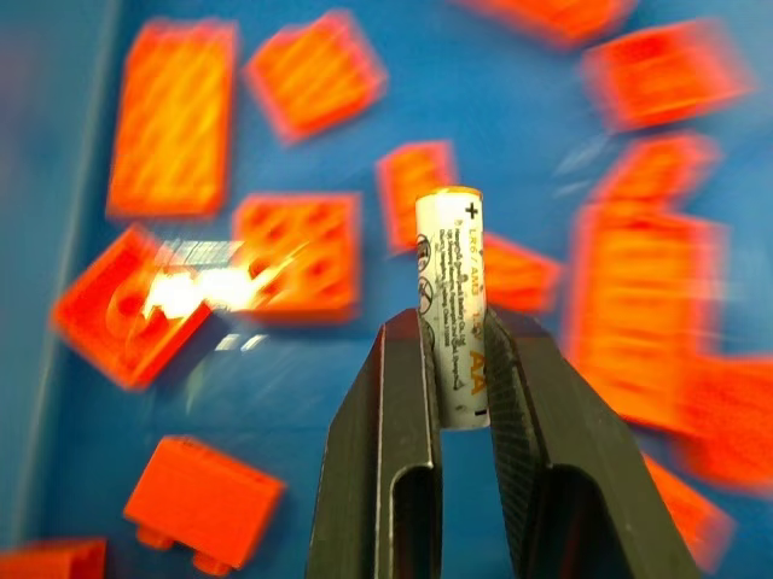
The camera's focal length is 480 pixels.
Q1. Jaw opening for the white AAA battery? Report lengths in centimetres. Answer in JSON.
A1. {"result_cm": 1.3}

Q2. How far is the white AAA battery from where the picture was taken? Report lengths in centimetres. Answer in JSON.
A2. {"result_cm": 9.3}

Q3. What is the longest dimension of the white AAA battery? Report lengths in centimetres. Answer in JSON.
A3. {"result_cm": 4.8}

